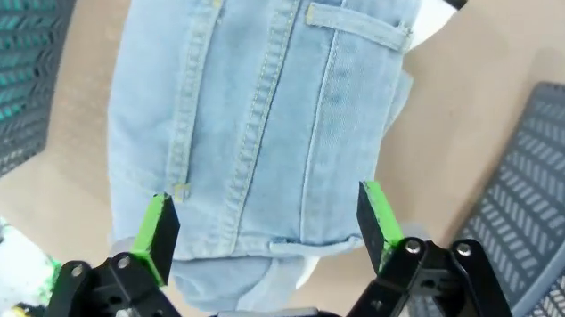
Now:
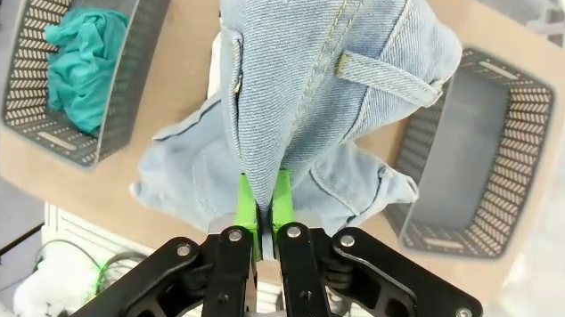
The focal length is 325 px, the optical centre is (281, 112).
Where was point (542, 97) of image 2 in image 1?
out of view
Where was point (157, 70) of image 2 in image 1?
[74, 44]
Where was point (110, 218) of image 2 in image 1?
[38, 234]
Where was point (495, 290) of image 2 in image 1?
out of view
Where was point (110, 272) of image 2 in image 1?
hidden
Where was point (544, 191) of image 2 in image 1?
out of view
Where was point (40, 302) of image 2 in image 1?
out of view
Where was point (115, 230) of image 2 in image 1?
[44, 248]
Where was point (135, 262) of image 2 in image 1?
hidden
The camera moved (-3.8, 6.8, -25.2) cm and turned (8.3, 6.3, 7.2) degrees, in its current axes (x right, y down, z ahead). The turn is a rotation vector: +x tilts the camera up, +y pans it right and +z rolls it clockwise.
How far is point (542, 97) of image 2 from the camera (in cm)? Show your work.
Match in image 1: out of view, so can't triangulate
Depth ≈ 42.1 cm
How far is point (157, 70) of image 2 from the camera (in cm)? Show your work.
Match in image 1: (74, 44)
Lens distortion: too large to triangulate
Depth ≈ 51.1 cm
